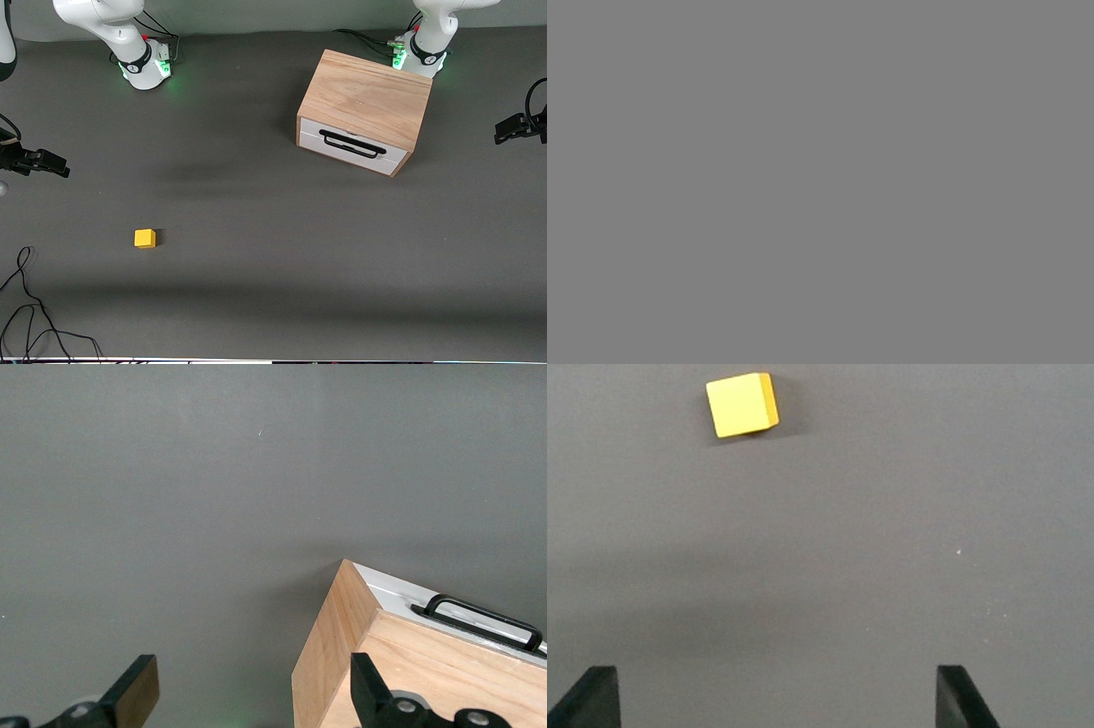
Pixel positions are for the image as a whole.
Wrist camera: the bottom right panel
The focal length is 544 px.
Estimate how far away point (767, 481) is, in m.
0.545
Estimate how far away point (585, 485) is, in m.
0.551
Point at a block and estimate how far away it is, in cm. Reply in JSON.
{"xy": [739, 406], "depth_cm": 48.2}
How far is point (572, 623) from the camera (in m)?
0.579
